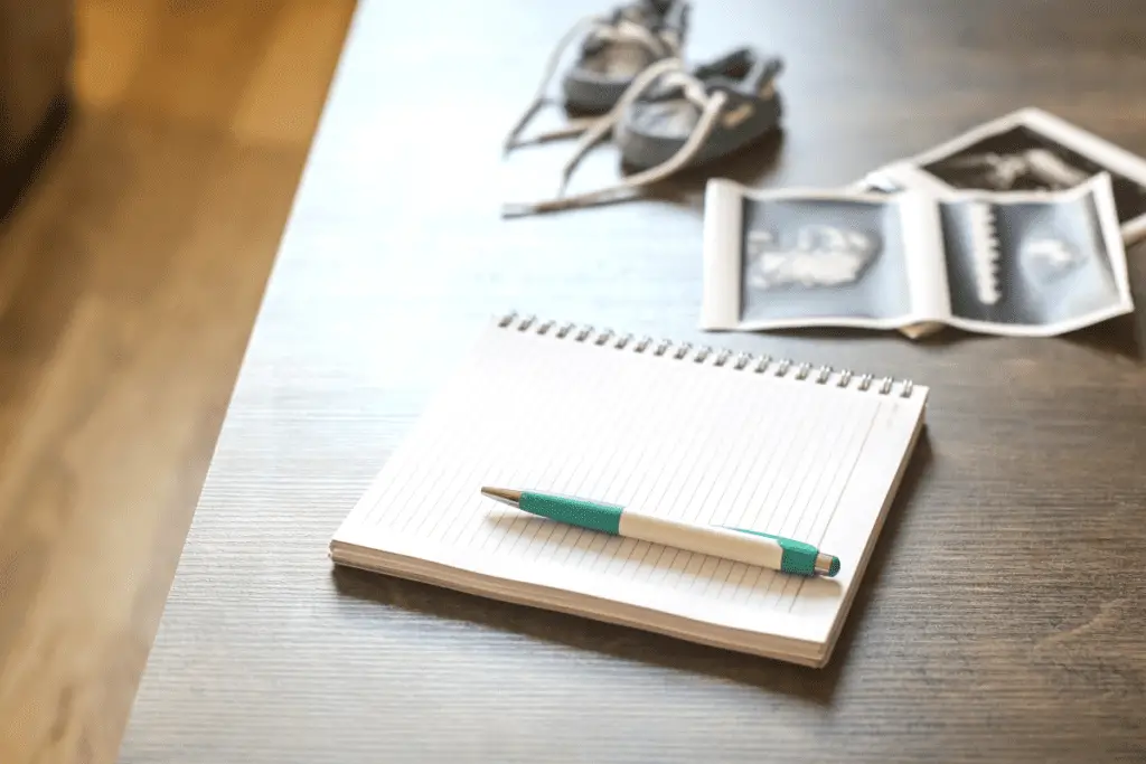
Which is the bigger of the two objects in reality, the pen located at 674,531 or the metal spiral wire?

metal spiral wire

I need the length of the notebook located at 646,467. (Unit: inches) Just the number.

8.1

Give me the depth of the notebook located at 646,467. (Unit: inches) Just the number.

31.2

